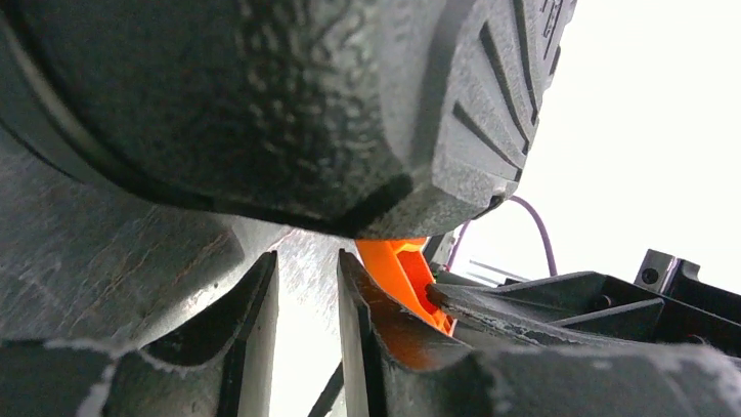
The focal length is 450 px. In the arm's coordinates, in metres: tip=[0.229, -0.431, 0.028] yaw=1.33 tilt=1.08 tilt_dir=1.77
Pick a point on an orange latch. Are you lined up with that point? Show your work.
Orange latch: pixel (392, 257)
Spot straight below the gripper: (308, 262)
Error right in the image ~ -0.006 m, ignoring height (the point only appears right of the landing spot because of the viewpoint)
Error up in the image ~ 0.017 m
Image right, in the arm's axes = (cos(yaw), sin(yaw)) = (cos(1.33), sin(1.33)) = (0.238, 0.971)
Image up, in the arm's axes = (-sin(yaw), cos(yaw)) = (-0.971, 0.238)
Move = error right * image right + error up * image up = -0.006 * (0.238, 0.971) + 0.017 * (-0.971, 0.238) = (-0.018, -0.002) m
Target = tip + move = (0.229, -0.431) + (-0.018, -0.002) = (0.211, -0.433) m
Distance to move = sqrt((-0.018)**2 + (-0.002)**2) = 0.018 m
Lined up (within 0.02 m)? 0.018 < 0.02, so yes
